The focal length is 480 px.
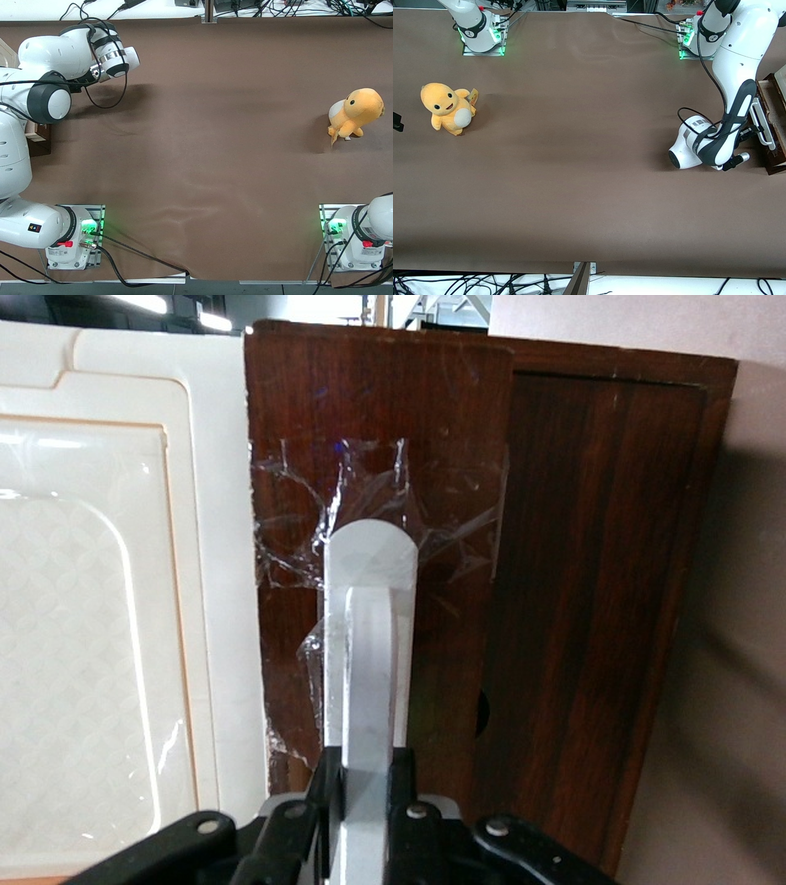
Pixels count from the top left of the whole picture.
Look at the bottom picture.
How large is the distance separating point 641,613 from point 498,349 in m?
0.16

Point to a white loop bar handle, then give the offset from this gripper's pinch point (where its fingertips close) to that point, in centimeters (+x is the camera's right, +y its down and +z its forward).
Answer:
(369, 652), offset (0.5, -3.7, -3.0)

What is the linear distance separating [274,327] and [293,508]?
0.05 meters

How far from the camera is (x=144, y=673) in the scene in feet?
0.81

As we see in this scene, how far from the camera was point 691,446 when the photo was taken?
8.55 inches

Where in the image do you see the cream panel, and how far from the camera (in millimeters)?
[112, 604], 235 millimeters

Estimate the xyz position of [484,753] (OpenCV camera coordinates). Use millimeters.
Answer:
(49, 88, 266)

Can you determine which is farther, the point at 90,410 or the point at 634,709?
the point at 634,709

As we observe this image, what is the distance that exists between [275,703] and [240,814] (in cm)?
13.9

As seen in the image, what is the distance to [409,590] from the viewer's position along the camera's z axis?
15.3 centimetres

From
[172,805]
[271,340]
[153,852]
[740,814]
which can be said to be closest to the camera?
[153,852]

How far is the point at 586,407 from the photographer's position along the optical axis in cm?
20.8

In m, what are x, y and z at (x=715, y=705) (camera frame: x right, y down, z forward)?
(0.148, 0.050, 0.220)

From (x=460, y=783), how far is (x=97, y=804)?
0.706 ft

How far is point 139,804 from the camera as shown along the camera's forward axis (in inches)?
10.71

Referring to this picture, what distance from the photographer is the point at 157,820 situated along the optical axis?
0.907 feet

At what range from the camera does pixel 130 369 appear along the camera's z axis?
203mm

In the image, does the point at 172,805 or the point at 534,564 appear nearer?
the point at 534,564

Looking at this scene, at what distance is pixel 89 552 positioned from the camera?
0.23 metres
